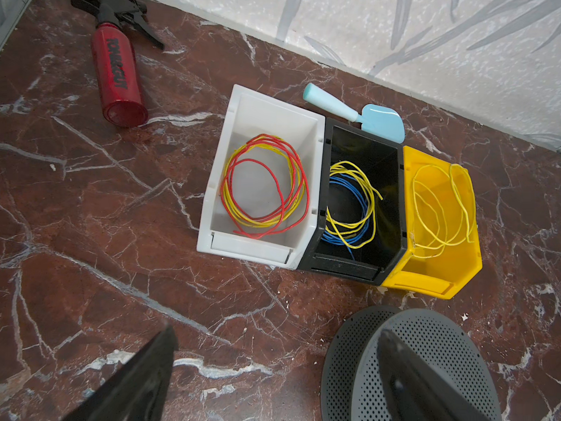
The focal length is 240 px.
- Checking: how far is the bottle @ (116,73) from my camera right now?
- 0.270 m
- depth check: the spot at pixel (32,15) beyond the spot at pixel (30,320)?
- Yep
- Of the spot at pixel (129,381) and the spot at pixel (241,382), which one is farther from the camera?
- The spot at pixel (241,382)
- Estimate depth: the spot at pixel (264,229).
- 0.303 m
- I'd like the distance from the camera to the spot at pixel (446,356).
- 0.281 m
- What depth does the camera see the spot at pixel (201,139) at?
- 0.330 m
